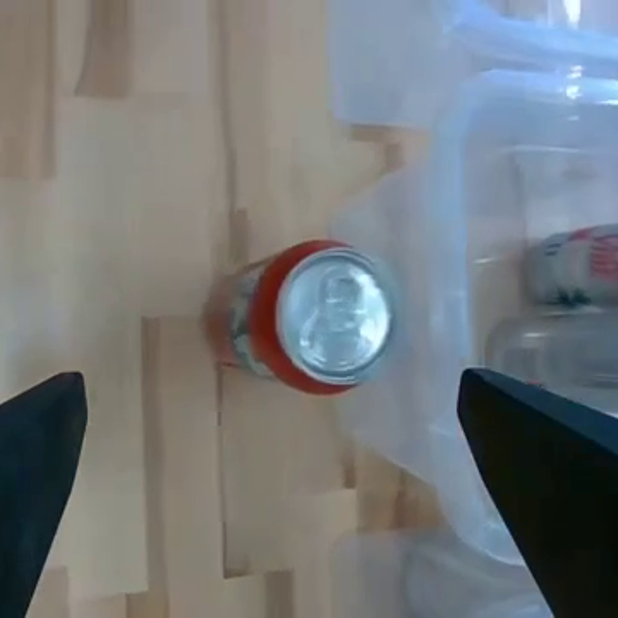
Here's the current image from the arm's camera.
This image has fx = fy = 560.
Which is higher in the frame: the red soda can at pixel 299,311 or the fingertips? In the frame, the red soda can at pixel 299,311 appears higher than the fingertips.
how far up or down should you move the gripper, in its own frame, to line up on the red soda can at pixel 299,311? Move the gripper 0.023 m down.
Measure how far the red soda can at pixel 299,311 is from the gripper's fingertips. Close to 0.111 m.
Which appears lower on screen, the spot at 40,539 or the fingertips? In the shot, the spot at 40,539 appears lower than the fingertips.
